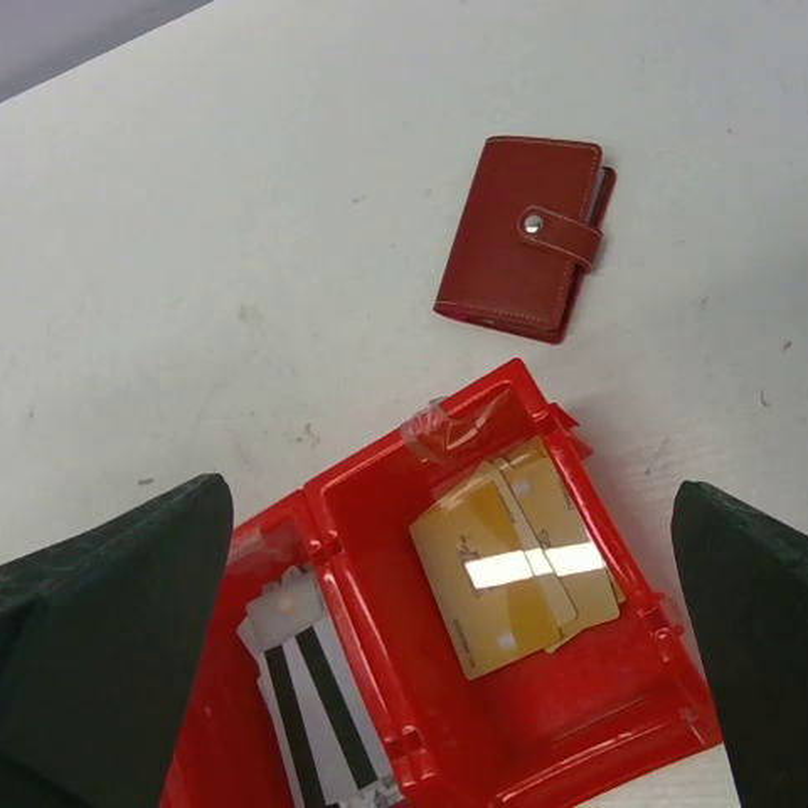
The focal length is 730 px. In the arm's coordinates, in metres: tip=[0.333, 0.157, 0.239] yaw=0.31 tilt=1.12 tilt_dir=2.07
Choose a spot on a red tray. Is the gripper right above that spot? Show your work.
Red tray: at (531, 736)
Where the gripper would land: (596, 526)
Offset right in the picture ≈ -0.048 m
Offset up in the picture ≈ -0.097 m
Picture right, in the arm's axes = (cos(yaw), sin(yaw)) = (cos(0.31), sin(0.31)) = (0.952, 0.305)
Picture up, in the arm's axes = (-sin(yaw), cos(yaw)) = (-0.305, 0.952)
Move = offset right * picture right + offset up * picture up = -0.048 * (0.952, 0.305) + (-0.097) * (-0.305, 0.952) = (-0.016, -0.107) m
Target = tip + move = (0.333, 0.157) + (-0.016, -0.107) = (0.317, 0.050) m
Distance to move = sqrt((-0.016)^2 + (-0.107)^2) = 0.108 m
Lined up (within 0.02 m)? 0.108 >= 0.02, so no
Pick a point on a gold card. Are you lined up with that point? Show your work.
Gold card: at (492, 601)
Where the gripper would land: (596, 526)
Offset right in the picture ≈ -0.064 m
Offset up in the picture ≈ -0.034 m
Picture right, in the arm's axes = (cos(yaw), sin(yaw)) = (cos(0.31), sin(0.31)) = (0.952, 0.305)
Picture up, in the arm's axes = (-sin(yaw), cos(yaw)) = (-0.305, 0.952)
Move = offset right * picture right + offset up * picture up = -0.064 * (0.952, 0.305) + (-0.034) * (-0.305, 0.952) = (-0.051, -0.052) m
Target = tip + move = (0.333, 0.157) + (-0.051, -0.052) = (0.282, 0.105) m
Distance to move = sqrt((-0.051)^2 + (-0.052)^2) = 0.073 m
Lined up (within 0.02 m)? 0.073 >= 0.02, so no
